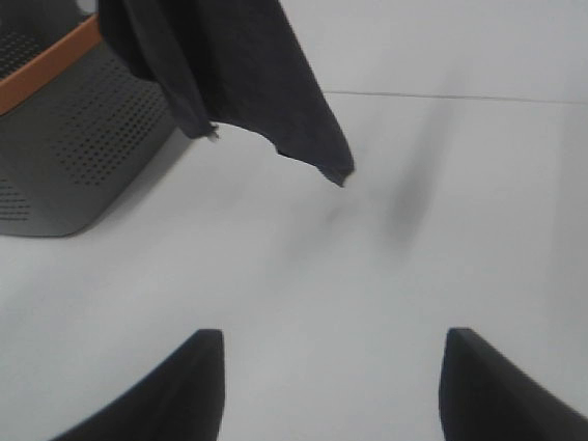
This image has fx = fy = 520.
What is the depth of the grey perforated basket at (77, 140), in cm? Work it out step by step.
True span: about 14.8 cm
Opposite edges: (30, 94), (110, 202)
Span in pixels = sqrt((110 - 30)^2 + (202 - 94)^2) = 134 px
Distance from the camera = focal length * true span / span in pixels = 520 * 14.8 / 134 = 57.4 cm
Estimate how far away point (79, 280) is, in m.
0.55
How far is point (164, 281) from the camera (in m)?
0.53
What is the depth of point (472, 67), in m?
0.69
